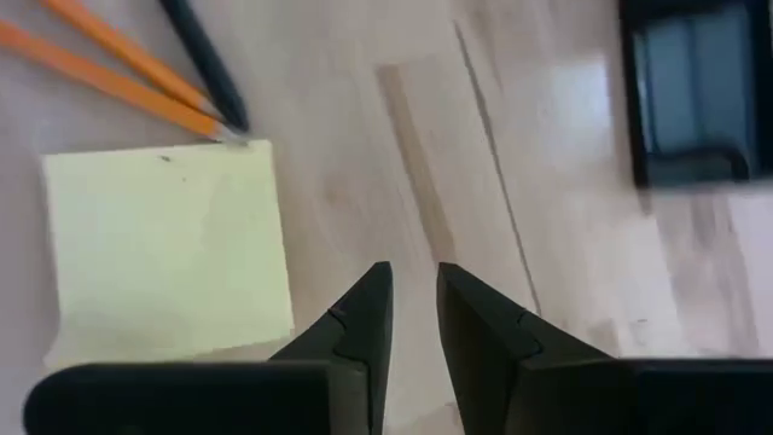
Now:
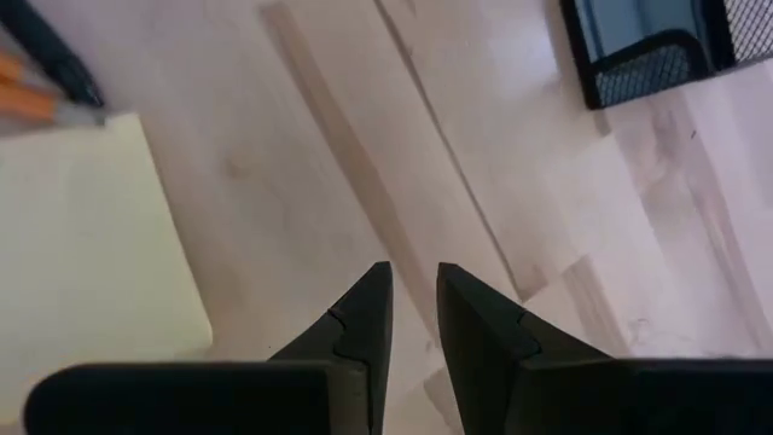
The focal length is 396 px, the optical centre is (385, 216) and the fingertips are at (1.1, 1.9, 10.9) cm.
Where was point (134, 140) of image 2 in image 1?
[266, 160]
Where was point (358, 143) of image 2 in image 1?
[433, 185]
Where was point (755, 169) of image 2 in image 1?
out of view
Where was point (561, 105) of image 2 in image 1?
[611, 180]
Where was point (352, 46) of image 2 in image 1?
[444, 108]
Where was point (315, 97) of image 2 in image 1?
[407, 144]
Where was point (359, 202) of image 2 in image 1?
[425, 235]
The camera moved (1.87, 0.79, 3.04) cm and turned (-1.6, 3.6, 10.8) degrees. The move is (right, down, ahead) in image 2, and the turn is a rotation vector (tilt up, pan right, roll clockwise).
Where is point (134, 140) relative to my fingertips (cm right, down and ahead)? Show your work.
Same point in image 1: (266, 160)
Lens distortion: small
Corrected for the turn = (266, 160) rotated by (1.6, -3.6, -10.8) degrees = (228, 174)
Shift in x = 228 - 134 = 94 px
Pixels from centre = 228 - 385 = -157 px
Depth = (focal length * move right - pixels from centre * move ahead) / shift = (396 * 1.87 - (-157) * 3.04) / 94 = (740.52 - (-477.28)) / 94 = 1217.8 / 94 = 13.0 cm
Right of the camera = (x - centre x) * depth / focal length = (134 - 385) * 13.0 / 396 = -8.2 cm
Down from the camera = (y - centre y) * depth / focal length = (140 - 216) * 13.0 / 396 = -2.5 cm
From the fingertips = (right, down, depth) - fingertips = (-8.2, -2.5, 13.0) - (1.1, 1.9, 10.9) = (-9.3, -4.4, 2.1) cm
Between the fingers? no
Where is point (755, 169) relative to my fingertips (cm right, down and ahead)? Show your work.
Same point in image 1: out of view, so can't triangulate
Depth ~ 23.3 cm
Right of the camera ~ 22.1 cm
Down from the camera ~ -2.8 cm
From the fingertips = (right, down, depth) - fingertips = (22.1, -2.8, 23.3) - (1.1, 1.9, 10.9) = (21.0, -4.7, 12.4) cm
Between the fingers? no
